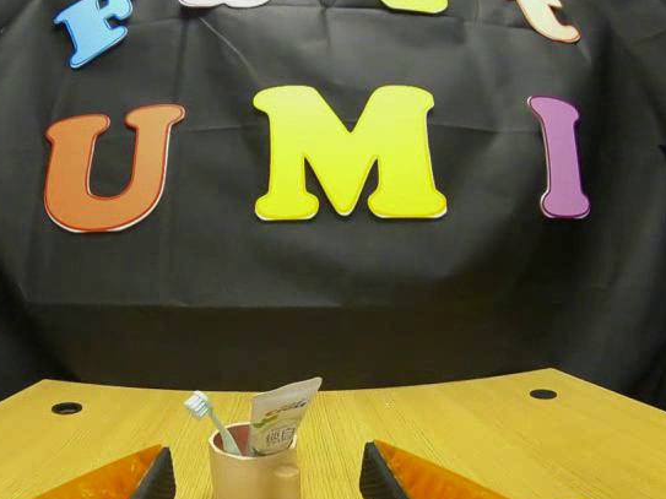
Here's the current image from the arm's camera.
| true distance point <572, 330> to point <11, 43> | 147cm |
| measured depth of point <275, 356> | 65cm |
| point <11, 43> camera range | 57cm |
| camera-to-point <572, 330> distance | 72cm |
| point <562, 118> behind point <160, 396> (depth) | 17cm |
